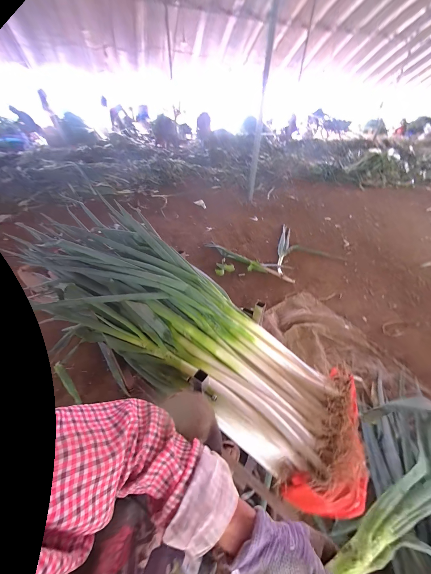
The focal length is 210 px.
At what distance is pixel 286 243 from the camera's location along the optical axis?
72.12 inches

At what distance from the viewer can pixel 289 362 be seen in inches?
22.67

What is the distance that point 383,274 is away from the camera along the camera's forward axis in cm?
153.3

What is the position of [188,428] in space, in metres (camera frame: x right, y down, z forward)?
(-0.046, 0.244, 0.364)

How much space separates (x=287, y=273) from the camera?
1.471 m

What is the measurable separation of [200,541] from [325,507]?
0.913 feet

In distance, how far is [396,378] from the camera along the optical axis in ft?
2.919

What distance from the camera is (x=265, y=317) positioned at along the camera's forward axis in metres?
1.164

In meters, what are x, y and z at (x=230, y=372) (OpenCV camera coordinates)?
(0.037, 0.212, 0.521)

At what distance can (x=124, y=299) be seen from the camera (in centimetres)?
52.7

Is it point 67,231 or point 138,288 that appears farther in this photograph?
point 67,231

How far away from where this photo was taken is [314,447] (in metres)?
0.426

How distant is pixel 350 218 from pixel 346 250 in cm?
74.9

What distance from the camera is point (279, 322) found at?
1.135 meters

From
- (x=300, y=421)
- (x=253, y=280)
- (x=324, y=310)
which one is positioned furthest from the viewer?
(x=253, y=280)

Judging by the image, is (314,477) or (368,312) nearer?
(314,477)

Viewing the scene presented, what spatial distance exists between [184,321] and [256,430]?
304mm

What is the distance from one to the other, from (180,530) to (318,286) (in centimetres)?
138.2

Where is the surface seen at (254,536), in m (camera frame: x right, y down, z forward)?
(0.047, 0.306, 0.259)

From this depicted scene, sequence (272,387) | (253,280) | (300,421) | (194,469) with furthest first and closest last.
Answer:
(253,280) > (272,387) > (300,421) > (194,469)

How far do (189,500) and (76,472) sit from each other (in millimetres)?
144

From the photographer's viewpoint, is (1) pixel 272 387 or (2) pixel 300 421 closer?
(2) pixel 300 421

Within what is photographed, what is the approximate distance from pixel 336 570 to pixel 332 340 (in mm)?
901
